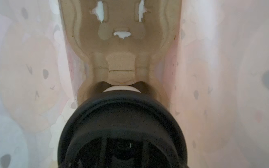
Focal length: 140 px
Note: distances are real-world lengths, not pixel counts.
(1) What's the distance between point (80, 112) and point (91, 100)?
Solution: They're about 1 cm apart.
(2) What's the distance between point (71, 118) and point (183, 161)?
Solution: They're about 7 cm apart.
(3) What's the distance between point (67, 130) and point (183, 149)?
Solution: They're about 8 cm apart.
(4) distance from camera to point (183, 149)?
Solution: About 9 cm from the camera.
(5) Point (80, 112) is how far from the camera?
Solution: It's 8 cm away.
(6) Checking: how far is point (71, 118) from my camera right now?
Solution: The depth is 8 cm.
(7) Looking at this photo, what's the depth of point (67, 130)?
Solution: Estimated at 8 cm.
